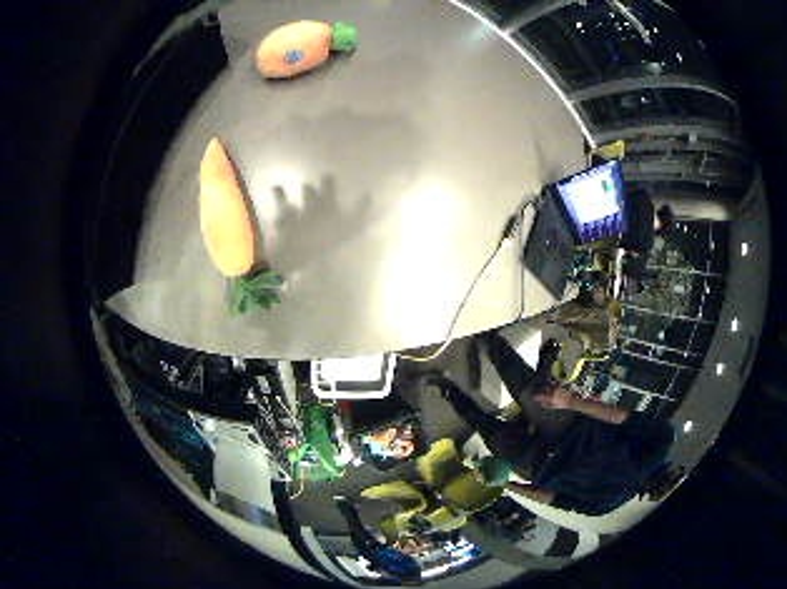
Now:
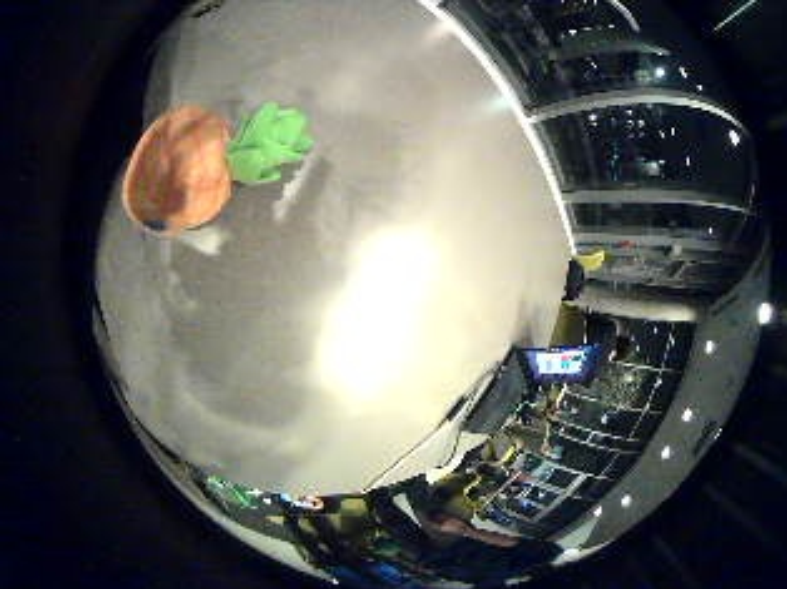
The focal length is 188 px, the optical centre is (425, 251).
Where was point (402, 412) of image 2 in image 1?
[460, 209]
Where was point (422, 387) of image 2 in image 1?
[470, 186]
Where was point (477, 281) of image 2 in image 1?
[487, 112]
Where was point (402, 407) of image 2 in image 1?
[459, 202]
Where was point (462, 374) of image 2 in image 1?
[503, 190]
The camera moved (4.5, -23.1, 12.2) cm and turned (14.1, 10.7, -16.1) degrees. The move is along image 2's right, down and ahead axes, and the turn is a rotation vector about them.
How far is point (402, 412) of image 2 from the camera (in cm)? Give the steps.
In image 1: (460, 209)
Lens distortion: too large to triangulate
Depth by eye: about 23.4 cm
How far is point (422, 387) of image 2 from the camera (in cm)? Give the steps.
In image 1: (470, 186)
Lens distortion: too large to triangulate
Depth by eye: about 25.7 cm
